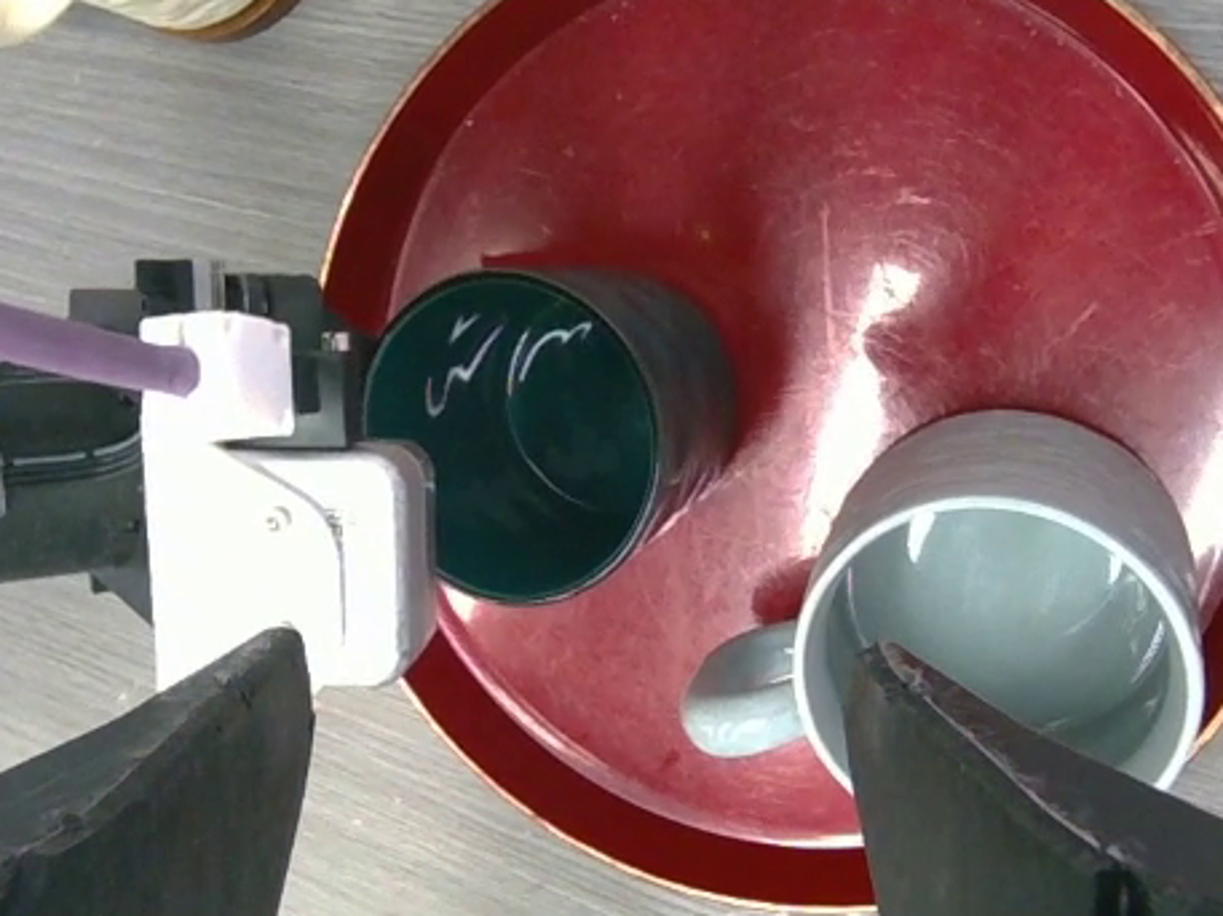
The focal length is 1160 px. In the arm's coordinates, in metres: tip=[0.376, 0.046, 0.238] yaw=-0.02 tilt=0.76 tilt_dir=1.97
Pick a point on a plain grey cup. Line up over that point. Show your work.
Plain grey cup: at (1002, 561)
Where the gripper would land: (848, 444)
Offset right in the image ~ 0.047 m
Offset up in the image ~ -0.029 m
Image right, in the arm's axes = (cos(yaw), sin(yaw)) = (cos(-0.02), sin(-0.02)) = (1.000, -0.020)
Image up, in the arm's axes = (-sin(yaw), cos(yaw)) = (0.020, 1.000)
Move = offset right * image right + offset up * image up = 0.047 * (1.000, -0.020) + (-0.029) * (0.020, 1.000) = (0.046, -0.030) m
Goal = tip + move = (0.376, 0.046) + (0.046, -0.030) = (0.422, 0.016) m
Distance to move = sqrt(0.046**2 + (-0.030)**2) = 0.055 m
Lined up to begin with (within 0.02 m)? 0.055 >= 0.02, so no
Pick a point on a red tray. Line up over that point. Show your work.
Red tray: at (806, 105)
Where the gripper would land: (848, 444)
Offset right in the image ~ -0.016 m
Offset up in the image ~ 0.100 m
Image right, in the arm's axes = (cos(yaw), sin(yaw)) = (cos(-0.02), sin(-0.02)) = (1.000, -0.020)
Image up, in the arm's axes = (-sin(yaw), cos(yaw)) = (0.020, 1.000)
Move = offset right * image right + offset up * image up = -0.016 * (1.000, -0.020) + 0.100 * (0.020, 1.000) = (-0.014, 0.100) m
Goal = tip + move = (0.376, 0.046) + (-0.014, 0.100) = (0.362, 0.146) m
Distance to move = sqrt((-0.014)**2 + 0.100**2) = 0.101 m
Lined up to begin with (within 0.02 m)? 0.101 >= 0.02, so no
